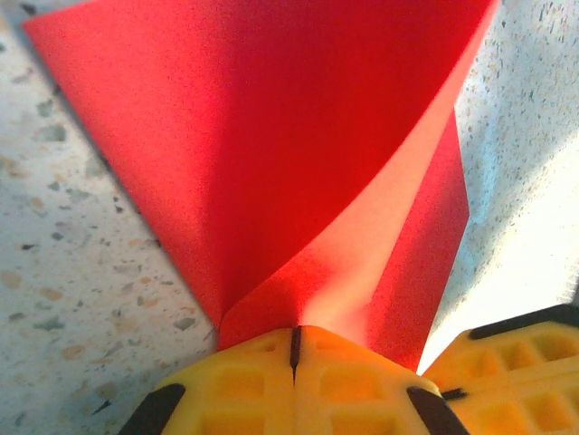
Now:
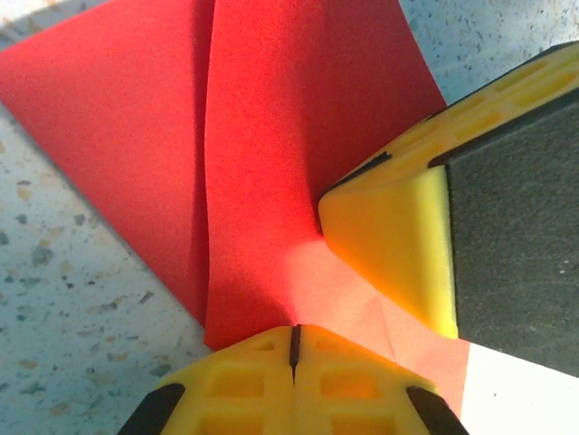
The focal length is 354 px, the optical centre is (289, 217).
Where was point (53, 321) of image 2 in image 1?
[91, 248]
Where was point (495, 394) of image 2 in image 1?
hidden
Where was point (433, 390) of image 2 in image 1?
on the gripper
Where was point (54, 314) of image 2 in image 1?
[94, 240]
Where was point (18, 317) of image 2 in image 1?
[54, 235]
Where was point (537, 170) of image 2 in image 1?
out of view
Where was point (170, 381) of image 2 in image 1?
on the gripper
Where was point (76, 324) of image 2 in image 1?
[114, 257]
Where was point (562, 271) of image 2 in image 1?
out of view
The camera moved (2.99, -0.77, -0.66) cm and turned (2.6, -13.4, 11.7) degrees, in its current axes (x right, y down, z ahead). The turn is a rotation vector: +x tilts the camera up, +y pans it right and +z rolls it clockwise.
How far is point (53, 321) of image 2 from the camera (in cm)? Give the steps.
Match in image 1: (91, 248)
Lens distortion: small
With the camera's turn undone = (91, 248) rotated by (-2.6, 13.4, -11.7) degrees = (198, 289)
Disparity in x = 198 − 53 = 145 px
Pixels from centre = 198 − 289 = -91 px
Depth = (focal length × move right − pixels from centre × move ahead) ÷ disparity = (354 × 2.99 − (-91) × (-0.66)) ÷ 145 = (1058.46 − 60.06) ÷ 145 = 998.4 ÷ 145 = 6.9 cm
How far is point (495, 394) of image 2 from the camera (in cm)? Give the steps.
Match in image 1: hidden, so can't triangulate
Depth ≈ 15.1 cm
